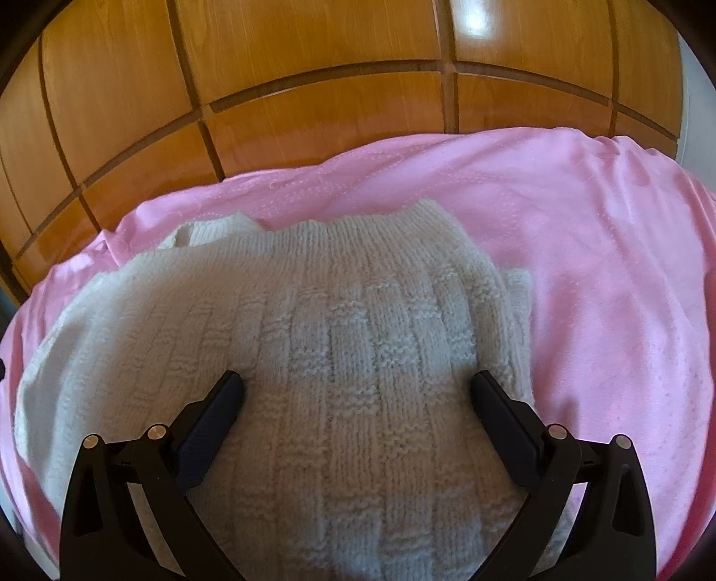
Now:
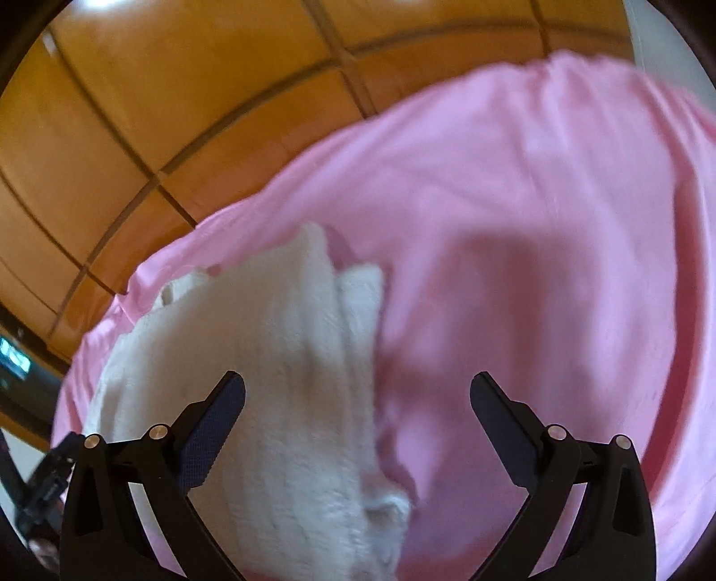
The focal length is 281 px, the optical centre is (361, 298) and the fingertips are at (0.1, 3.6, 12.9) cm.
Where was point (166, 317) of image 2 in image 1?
[177, 261]
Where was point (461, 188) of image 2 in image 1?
[562, 224]
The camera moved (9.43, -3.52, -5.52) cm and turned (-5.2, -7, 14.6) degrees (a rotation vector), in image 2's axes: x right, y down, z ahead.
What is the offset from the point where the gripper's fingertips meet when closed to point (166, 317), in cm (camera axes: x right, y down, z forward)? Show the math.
In image 1: (177, 261)
Lens distortion: too large to triangulate
Depth ≈ 25.2 cm
Right of the camera ≈ -21.4 cm
Down from the camera ≈ 2.1 cm
From the fingertips = (right, down, depth) − fingertips = (-21.4, 2.1, 25.2) − (0.1, 3.6, 12.9) = (-21.5, -1.5, 12.3) cm
Is that point where the fingertips would close? no
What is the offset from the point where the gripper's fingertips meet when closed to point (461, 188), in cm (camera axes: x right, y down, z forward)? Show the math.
In image 1: (562, 224)
Lens distortion: too large to triangulate
Depth ≈ 22.7 cm
Right of the camera ≈ 9.0 cm
Down from the camera ≈ -9.9 cm
From the fingertips = (right, down, depth) − fingertips = (9.0, -9.9, 22.7) − (0.1, 3.6, 12.9) = (8.9, -13.5, 9.8) cm
Is that point where the fingertips would close? no
